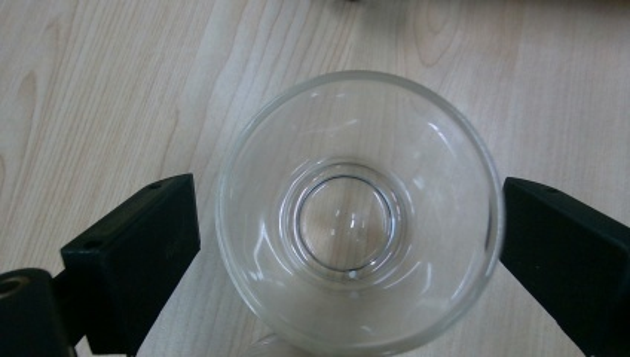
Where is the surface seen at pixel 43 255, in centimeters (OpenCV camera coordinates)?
(-14.4, 4.0, 17.0)

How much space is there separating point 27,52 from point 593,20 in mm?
328

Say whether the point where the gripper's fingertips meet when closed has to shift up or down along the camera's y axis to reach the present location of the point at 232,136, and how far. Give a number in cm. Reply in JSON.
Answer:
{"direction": "up", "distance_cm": 3.1}

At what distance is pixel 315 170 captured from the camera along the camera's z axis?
0.17m

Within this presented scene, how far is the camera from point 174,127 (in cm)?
17.9

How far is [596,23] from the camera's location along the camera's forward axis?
0.18 m

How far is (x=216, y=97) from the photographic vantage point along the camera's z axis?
7.14 inches

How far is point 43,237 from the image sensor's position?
0.17m

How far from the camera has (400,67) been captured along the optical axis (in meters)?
0.18

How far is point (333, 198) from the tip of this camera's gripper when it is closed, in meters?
0.05

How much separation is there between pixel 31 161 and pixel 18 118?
2.9cm

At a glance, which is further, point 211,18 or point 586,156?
point 211,18

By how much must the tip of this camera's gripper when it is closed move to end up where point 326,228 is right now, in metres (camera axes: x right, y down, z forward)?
(-0.004, 0.017, 0.048)

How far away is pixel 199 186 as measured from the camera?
0.17 meters

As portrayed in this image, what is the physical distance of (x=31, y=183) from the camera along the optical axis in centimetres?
17.8

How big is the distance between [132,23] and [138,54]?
22 mm

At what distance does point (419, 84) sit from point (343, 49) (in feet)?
0.15

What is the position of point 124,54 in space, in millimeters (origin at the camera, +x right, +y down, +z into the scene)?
(-113, -74, 190)

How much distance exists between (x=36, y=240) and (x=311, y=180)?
15.1cm

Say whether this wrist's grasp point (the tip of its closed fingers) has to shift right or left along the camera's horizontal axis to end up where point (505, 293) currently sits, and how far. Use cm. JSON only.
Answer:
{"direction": "right", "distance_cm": 8.3}

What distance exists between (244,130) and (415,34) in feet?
0.36

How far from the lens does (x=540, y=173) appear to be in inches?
6.47

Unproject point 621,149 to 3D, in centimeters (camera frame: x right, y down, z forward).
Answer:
(15.8, -1.5, 16.5)

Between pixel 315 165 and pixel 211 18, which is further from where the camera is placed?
pixel 211 18
